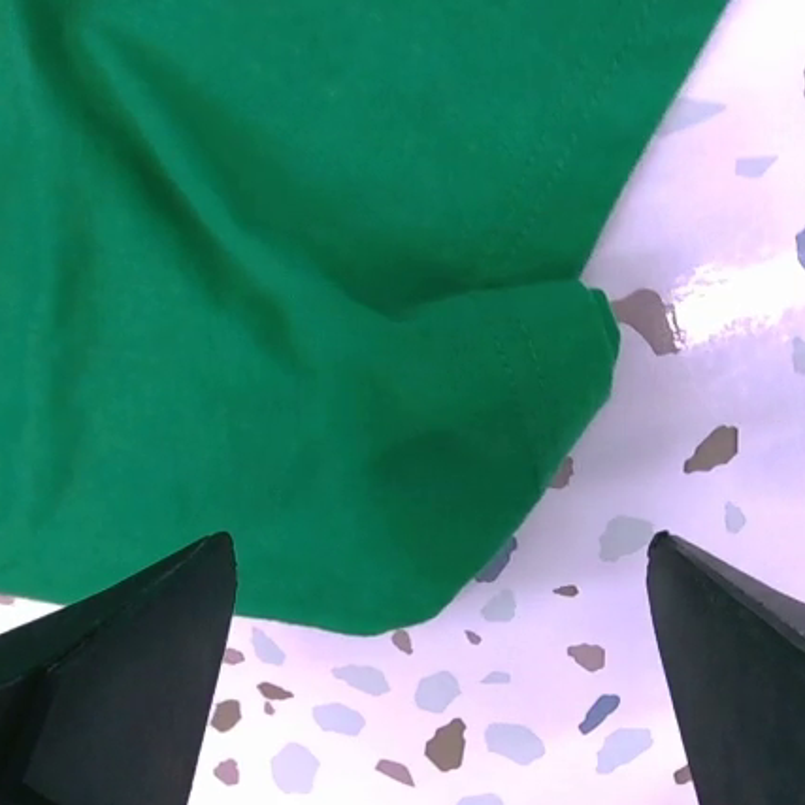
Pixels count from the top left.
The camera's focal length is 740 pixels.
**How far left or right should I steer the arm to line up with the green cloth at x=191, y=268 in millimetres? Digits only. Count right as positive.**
-58

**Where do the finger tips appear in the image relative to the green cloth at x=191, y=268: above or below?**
below

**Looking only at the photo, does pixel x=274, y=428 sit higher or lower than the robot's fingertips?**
higher

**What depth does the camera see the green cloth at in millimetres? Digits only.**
172

